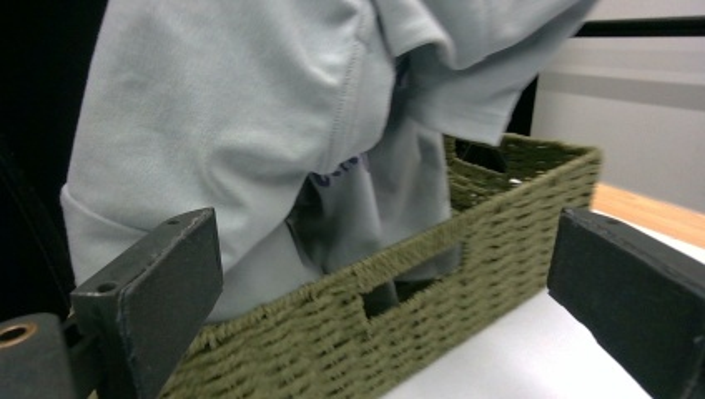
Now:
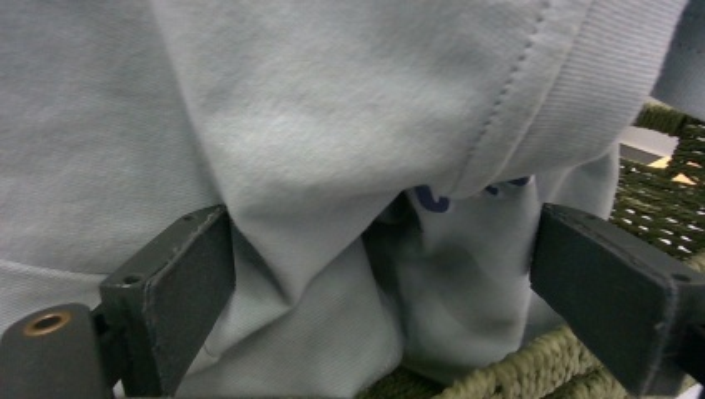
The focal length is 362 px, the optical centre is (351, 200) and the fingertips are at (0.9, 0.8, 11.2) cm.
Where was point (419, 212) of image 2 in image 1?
[318, 189]
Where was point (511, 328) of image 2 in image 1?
[375, 245]
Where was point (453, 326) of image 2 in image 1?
[346, 255]
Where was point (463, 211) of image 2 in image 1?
[338, 184]
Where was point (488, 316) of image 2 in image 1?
[362, 245]
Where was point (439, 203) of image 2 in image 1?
[326, 181]
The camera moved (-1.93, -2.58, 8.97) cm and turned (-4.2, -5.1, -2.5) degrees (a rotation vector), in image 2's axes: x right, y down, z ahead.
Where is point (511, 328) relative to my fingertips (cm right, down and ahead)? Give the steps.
In image 1: (375, 245)
Lens distortion: small
Without the rotation = (375, 245) rotated by (4.2, 5.1, 2.5) degrees = (406, 220)
Shift in y = 220 - 328 = -108 px
Pixels from centre = 220 - 200 = 20 px
Depth = (focal length * move down - pixels from centre * move ahead) / shift = (362 * (-2.58) - 20 * 8.97) / (-108) = (-933.96 - 179.4) / (-108) = -1113.36 / (-108) = 10.3 cm
Right of the camera = (x - centre x) * depth / focal length = (511 - 351) * 10.3 / 362 = 4.6 cm
Down from the camera = (y - centre y) * depth / focal length = (328 - 200) * 10.3 / 362 = 3.6 cm
From the fingertips = (right, down, depth) - fingertips = (4.6, 3.6, 10.3) - (0.9, 0.8, 11.2) = (3.7, 2.8, -0.9) cm
If I closed now, would that point be between the fingertips? no
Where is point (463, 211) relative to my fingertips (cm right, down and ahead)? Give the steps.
In image 1: (338, 184)
Lens distortion: small
Without the rotation = (338, 184) rotated by (4.2, 5.1, 2.5) degrees = (372, 157)
Shift in x = 372 - 463 = -91 px
Pixels from centre = 372 - 351 = 21 px
Depth = (focal length * move right - pixels from centre * move ahead) / shift = (362 * (-1.93) - 21 * 8.97) / (-91) = (-698.66 - 188.37) / (-91) = -887.03 / (-91) = 9.7 cm
Right of the camera = (x - centre x) * depth / focal length = (463 - 351) * 9.7 / 362 = 3.0 cm
Down from the camera = (y - centre y) * depth / focal length = (211 - 200) * 9.7 / 362 = 0.3 cm
From the fingertips = (right, down, depth) - fingertips = (3.0, 0.3, 9.7) - (0.9, 0.8, 11.2) = (2.1, -0.5, -1.5) cm
If I closed now, would that point be between the fingertips? maybe
